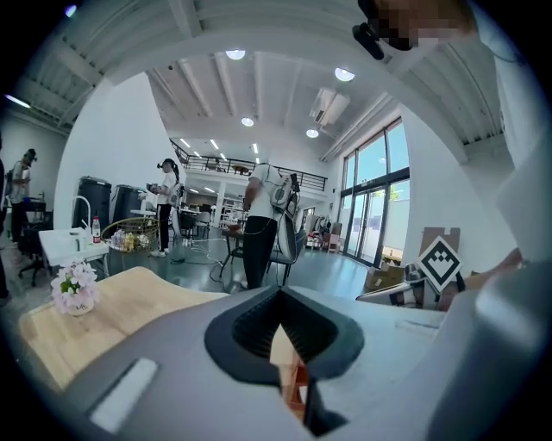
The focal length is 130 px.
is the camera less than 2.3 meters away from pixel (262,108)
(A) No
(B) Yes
(A)
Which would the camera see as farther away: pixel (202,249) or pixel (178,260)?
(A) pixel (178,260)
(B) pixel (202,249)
(B)
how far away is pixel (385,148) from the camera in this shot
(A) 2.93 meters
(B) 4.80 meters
(A)
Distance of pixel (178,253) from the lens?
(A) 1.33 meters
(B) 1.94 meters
(B)
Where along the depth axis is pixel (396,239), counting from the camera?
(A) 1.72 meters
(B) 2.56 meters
(B)
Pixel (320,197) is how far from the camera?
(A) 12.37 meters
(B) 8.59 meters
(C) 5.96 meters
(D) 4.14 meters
(C)
